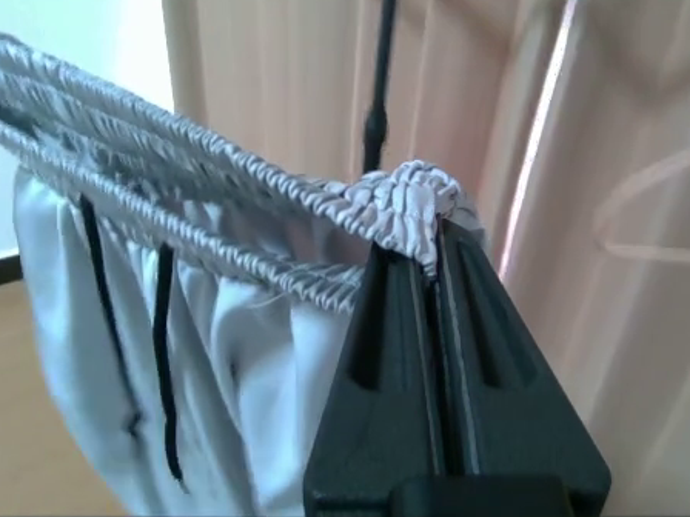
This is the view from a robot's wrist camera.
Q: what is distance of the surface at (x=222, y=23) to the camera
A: That's 102.2 cm.
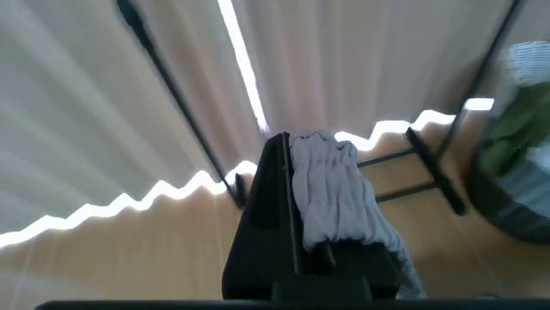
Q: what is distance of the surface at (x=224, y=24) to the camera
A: That's 67.9 cm.
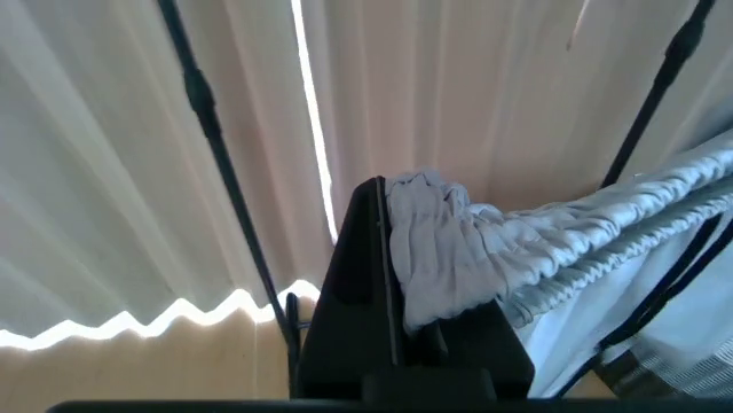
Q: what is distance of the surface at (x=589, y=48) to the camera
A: That's 75.6 cm.
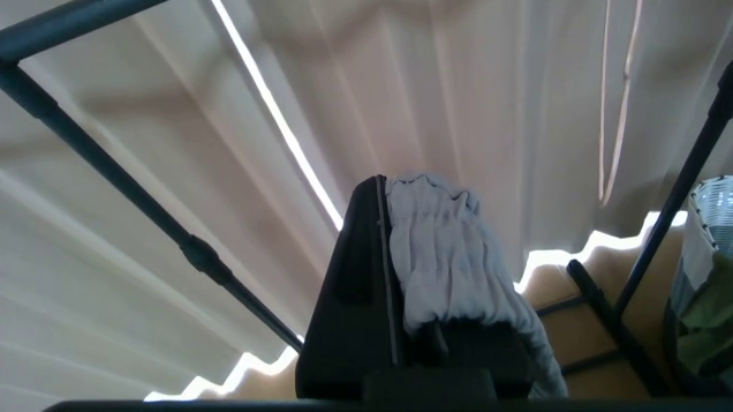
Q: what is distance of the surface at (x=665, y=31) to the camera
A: That's 62.2 cm.
